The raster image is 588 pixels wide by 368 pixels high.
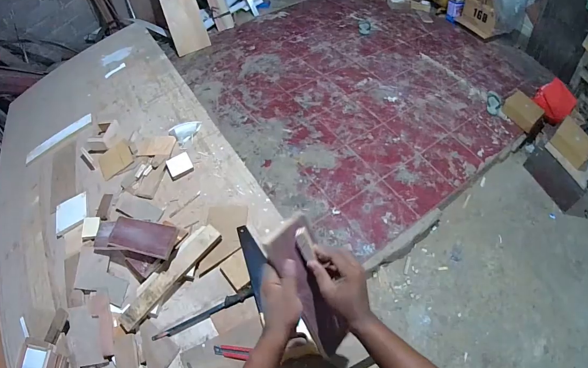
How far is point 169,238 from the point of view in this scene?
33.35 inches

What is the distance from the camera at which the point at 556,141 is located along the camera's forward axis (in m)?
1.588

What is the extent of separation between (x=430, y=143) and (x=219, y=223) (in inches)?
56.02

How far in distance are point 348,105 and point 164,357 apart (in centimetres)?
182.0

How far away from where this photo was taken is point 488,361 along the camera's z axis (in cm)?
124.8

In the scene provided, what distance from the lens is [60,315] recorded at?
739 mm

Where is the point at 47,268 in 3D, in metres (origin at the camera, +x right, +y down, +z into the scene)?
(-0.868, 0.266, 0.888)

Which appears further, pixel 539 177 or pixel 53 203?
pixel 539 177

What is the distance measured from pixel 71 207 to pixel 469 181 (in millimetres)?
1995

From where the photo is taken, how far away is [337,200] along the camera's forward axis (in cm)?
169.1

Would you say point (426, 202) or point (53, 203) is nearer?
point (53, 203)

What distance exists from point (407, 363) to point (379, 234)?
117.6cm

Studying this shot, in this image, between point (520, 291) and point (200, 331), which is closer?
point (200, 331)

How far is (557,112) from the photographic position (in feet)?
6.284

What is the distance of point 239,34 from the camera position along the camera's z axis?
2.764 meters

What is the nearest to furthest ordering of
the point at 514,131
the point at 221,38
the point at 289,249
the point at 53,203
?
the point at 289,249, the point at 53,203, the point at 514,131, the point at 221,38

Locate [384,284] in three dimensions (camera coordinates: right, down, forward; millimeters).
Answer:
(452, 489, 1537)

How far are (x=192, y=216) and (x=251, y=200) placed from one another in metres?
0.191

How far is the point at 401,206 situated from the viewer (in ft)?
5.376

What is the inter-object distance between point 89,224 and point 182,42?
218.8 centimetres

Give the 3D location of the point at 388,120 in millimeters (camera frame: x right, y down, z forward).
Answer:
(596, -409, 2013)

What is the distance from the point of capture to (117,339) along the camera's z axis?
735 millimetres

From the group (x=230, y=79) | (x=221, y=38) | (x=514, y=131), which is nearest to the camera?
(x=514, y=131)
